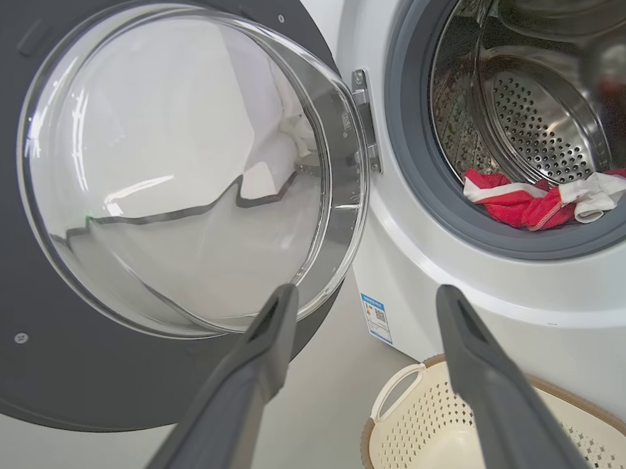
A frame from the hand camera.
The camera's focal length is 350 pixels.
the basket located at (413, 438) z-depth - 498 millimeters
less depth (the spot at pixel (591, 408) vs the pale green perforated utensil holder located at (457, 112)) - Not found
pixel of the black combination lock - Not in view
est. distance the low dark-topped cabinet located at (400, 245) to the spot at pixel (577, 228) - Can't see any low dark-topped cabinet
